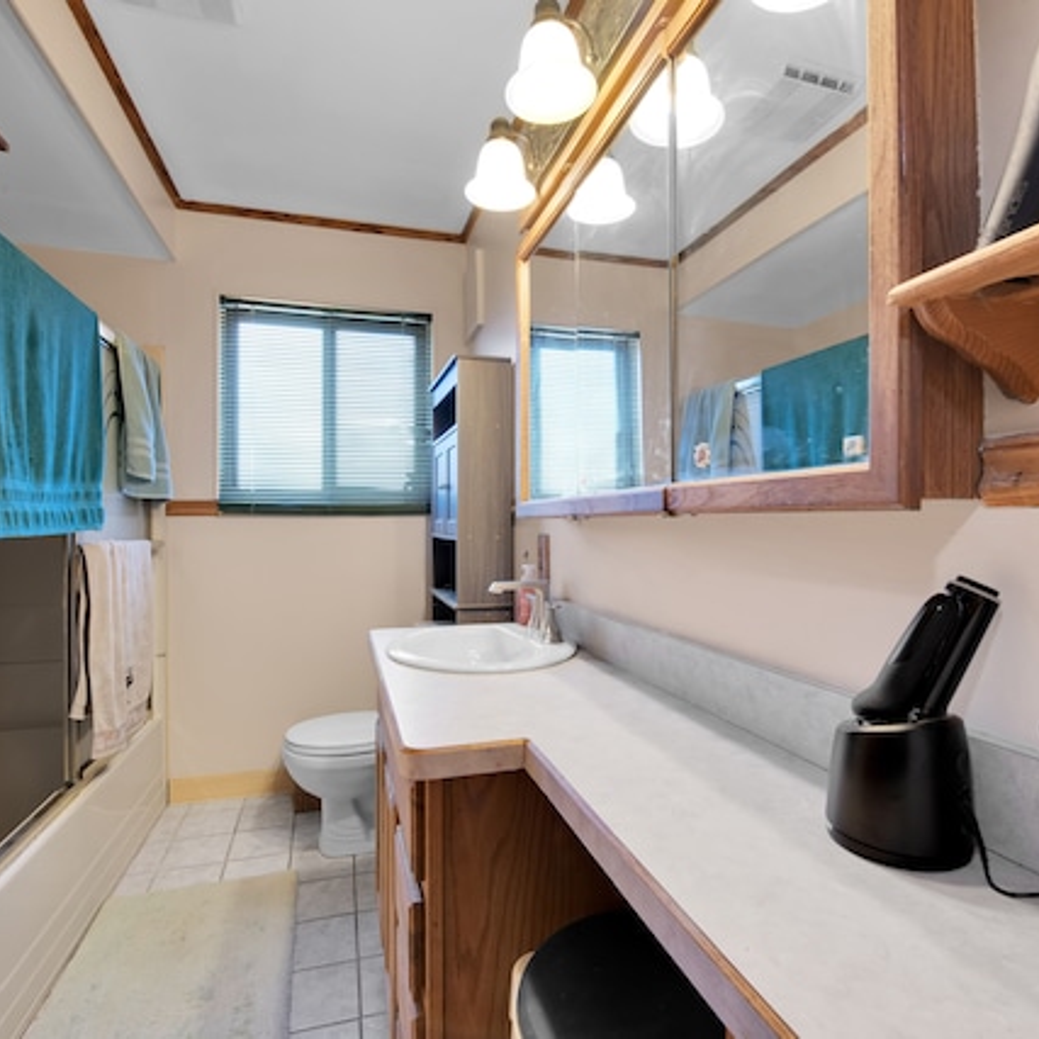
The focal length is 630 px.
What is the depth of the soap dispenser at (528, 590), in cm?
196.7
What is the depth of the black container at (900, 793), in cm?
60.2
